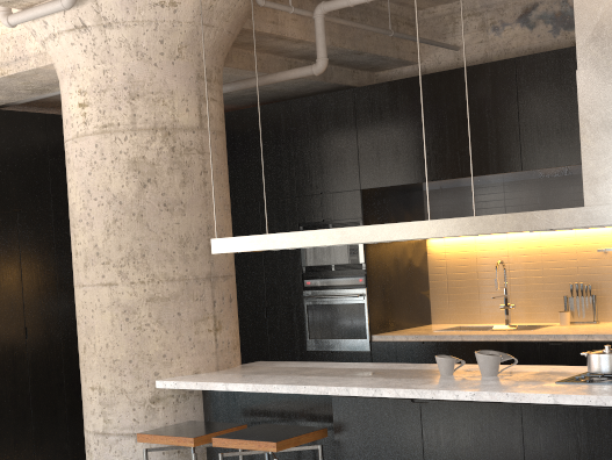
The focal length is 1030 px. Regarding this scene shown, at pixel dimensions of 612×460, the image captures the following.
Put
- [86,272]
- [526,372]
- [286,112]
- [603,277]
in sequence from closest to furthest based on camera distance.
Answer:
[526,372]
[86,272]
[603,277]
[286,112]

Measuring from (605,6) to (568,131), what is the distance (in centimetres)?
277

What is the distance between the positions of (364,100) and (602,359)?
3.99 m

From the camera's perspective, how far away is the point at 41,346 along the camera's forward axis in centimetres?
859

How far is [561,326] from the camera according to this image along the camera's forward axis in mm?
8256

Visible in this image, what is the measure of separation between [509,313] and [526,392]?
4.00 metres

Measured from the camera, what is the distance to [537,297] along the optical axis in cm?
877

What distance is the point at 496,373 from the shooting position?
5423 millimetres

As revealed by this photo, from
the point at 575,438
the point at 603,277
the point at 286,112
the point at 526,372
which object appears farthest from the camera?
the point at 286,112

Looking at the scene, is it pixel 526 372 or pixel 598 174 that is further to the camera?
pixel 526 372

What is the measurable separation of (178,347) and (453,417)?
2080mm

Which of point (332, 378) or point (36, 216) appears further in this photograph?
point (36, 216)

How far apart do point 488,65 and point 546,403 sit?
149 inches

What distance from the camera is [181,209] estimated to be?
6.46m

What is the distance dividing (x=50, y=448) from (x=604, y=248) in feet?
16.0

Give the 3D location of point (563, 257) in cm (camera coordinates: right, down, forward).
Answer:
(214, 23, 863)

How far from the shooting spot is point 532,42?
8.78 m

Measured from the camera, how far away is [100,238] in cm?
646

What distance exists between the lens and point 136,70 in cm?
642

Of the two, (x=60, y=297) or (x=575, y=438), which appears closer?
(x=575, y=438)

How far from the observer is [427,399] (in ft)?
16.8

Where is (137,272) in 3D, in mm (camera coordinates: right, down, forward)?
(-1050, 265, 6386)

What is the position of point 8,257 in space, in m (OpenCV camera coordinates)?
(-2.45, 0.22, 8.40)
